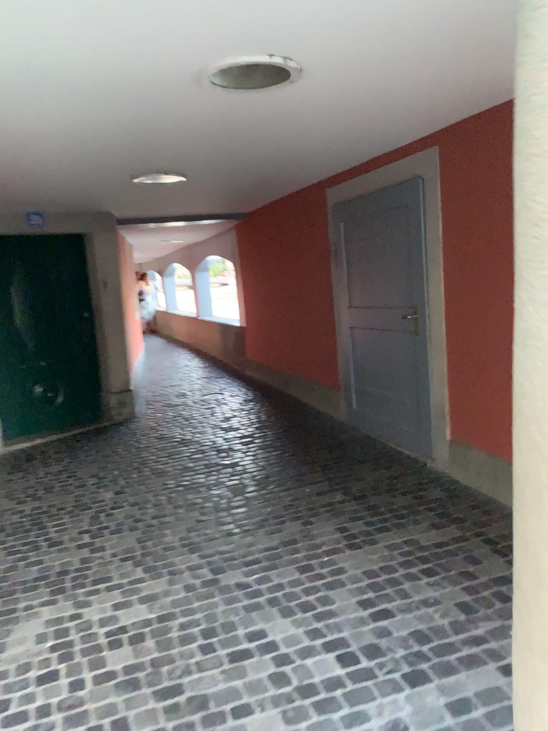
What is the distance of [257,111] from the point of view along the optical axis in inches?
111

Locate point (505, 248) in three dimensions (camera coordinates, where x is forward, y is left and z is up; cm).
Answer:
(316, -121, 57)

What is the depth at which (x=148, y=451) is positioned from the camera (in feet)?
16.0

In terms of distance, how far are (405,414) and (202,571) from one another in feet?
6.75

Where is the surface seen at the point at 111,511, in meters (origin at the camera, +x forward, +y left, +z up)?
(3.75, 1.00, -0.95)

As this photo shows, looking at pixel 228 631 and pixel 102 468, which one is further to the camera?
pixel 102 468

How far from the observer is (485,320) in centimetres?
341

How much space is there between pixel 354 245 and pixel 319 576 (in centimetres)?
283

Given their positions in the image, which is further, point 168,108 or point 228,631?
point 168,108

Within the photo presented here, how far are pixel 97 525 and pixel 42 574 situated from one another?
549mm

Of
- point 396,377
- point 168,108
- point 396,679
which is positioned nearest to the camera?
point 396,679

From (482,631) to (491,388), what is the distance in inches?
58.1

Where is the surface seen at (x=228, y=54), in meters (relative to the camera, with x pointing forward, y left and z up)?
(2.08, 0.15, 1.04)

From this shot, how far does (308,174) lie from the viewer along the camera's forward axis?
4.73 m

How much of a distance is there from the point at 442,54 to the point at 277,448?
3106 millimetres

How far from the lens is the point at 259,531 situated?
3312mm

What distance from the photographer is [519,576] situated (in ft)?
2.94

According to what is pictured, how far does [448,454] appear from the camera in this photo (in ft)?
13.1

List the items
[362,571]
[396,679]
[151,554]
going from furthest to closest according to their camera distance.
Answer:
[151,554] > [362,571] > [396,679]

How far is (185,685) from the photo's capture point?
2135 millimetres

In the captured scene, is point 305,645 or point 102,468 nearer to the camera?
point 305,645

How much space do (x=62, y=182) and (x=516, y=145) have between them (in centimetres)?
374

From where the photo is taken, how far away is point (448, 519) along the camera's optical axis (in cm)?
326
